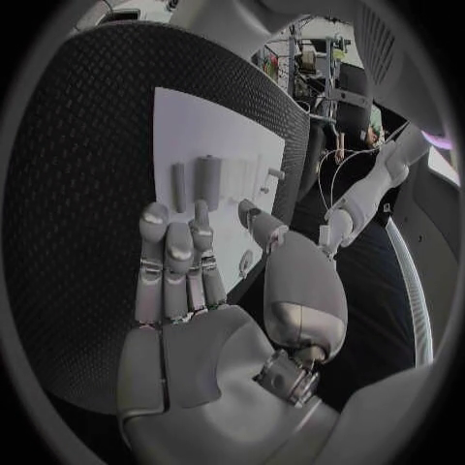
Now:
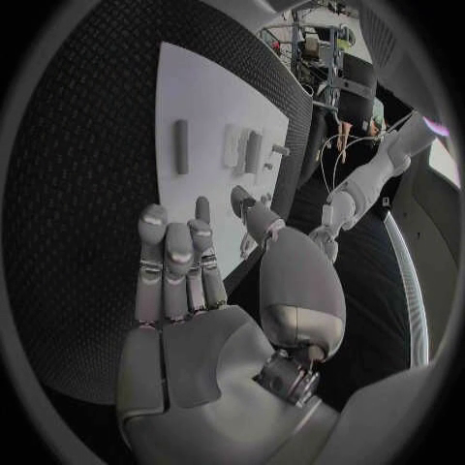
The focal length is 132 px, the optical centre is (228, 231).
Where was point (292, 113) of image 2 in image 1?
[288, 133]
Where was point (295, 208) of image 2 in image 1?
[296, 221]
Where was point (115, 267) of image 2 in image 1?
[122, 292]
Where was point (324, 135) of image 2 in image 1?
[322, 146]
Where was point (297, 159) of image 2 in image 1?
[296, 174]
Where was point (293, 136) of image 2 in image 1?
[290, 154]
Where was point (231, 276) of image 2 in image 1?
[230, 294]
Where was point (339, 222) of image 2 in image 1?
[337, 240]
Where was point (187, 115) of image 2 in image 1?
[183, 156]
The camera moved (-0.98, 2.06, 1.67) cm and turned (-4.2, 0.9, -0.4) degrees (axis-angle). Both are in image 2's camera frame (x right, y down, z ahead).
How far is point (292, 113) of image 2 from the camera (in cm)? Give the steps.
In image 1: (288, 133)
Lens distortion: too large to triangulate
Estimated depth ≈ 32.9 cm
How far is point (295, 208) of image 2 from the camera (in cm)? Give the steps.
In image 1: (296, 221)
Lens distortion: too large to triangulate
Estimated depth ≈ 166.2 cm
